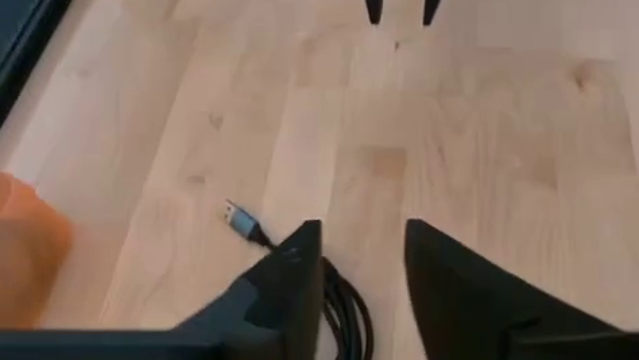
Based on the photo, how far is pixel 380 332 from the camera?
25.7cm

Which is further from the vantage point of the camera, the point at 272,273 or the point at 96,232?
the point at 96,232

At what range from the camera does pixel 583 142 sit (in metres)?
0.284

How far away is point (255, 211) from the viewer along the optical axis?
305 mm

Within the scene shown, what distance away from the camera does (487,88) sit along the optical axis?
1.031 ft

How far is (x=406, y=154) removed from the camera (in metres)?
0.303

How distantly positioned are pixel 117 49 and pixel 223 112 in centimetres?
14.0

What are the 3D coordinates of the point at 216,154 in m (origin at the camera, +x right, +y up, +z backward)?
(-0.078, 0.019, -0.332)

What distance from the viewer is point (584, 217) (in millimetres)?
263

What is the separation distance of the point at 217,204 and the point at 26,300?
13.4cm

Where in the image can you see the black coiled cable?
(341, 326)

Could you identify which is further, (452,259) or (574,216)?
(574,216)

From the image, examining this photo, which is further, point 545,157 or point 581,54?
point 581,54

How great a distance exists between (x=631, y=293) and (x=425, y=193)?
0.126 metres

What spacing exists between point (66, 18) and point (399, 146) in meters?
0.366

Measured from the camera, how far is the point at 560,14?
1.085 feet

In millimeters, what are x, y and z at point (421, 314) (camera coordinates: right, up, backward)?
(21, -28, -93)

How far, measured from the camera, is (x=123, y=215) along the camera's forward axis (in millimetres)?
323
